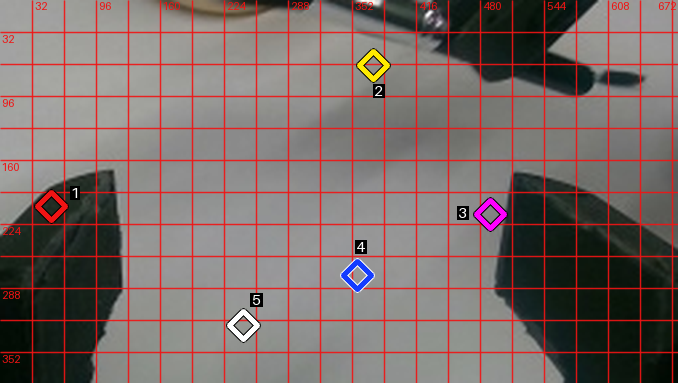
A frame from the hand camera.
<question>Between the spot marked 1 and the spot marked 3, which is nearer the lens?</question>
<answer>The spot marked 1 is the nearer one.</answer>
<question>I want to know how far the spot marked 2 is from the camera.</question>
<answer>I'd say 12.4 inches.</answer>
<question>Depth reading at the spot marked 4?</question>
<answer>Roughly 8.7 inches.</answer>
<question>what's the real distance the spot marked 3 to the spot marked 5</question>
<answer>Straight line: 4.8 inches.</answer>
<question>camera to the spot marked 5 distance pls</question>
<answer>Roughly 7.6 inches from the viewpoint.</answer>
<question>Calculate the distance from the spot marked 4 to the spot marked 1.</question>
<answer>roughly 6.0 inches</answer>
